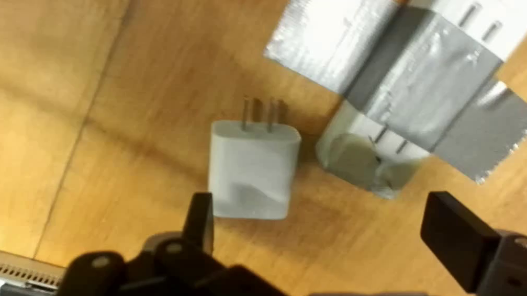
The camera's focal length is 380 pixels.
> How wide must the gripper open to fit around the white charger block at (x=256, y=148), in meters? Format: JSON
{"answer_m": 0.039}
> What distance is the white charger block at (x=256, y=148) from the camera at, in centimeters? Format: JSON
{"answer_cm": 17.2}
